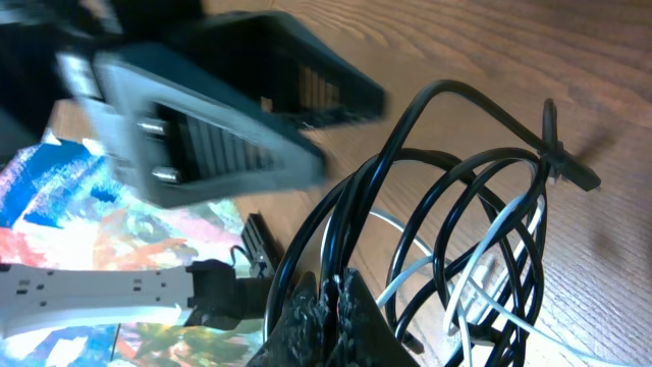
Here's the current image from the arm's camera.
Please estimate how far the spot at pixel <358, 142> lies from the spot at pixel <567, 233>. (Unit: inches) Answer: 10.9 in
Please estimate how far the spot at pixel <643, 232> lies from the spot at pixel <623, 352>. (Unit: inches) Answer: 3.1 in
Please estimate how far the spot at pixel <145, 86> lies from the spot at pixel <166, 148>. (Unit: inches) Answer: 0.9 in
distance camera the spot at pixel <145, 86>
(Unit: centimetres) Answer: 11.0 cm
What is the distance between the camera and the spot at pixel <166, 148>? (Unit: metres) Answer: 0.123 m
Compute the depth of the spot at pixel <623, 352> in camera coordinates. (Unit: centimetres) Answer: 21.4 cm
